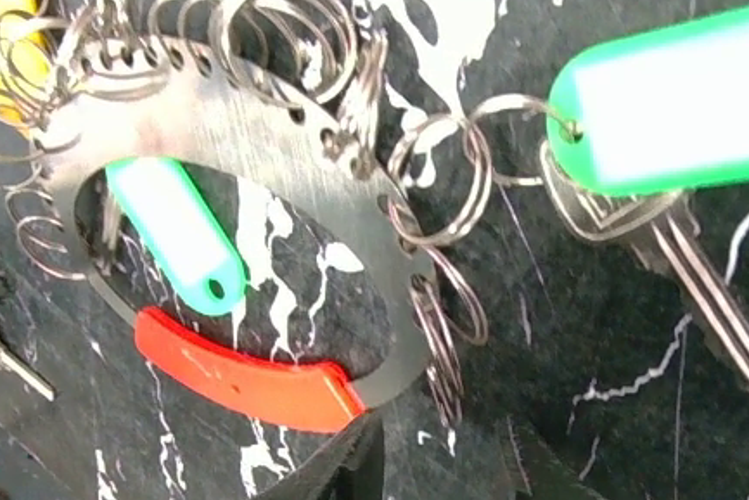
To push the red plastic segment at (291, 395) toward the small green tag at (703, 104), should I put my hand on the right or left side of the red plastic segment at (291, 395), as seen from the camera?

left

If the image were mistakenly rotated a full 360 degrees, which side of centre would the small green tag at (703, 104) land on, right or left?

right

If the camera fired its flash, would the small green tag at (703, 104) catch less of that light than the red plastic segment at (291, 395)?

no

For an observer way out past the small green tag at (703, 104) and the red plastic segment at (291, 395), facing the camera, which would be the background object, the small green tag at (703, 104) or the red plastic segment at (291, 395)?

the small green tag

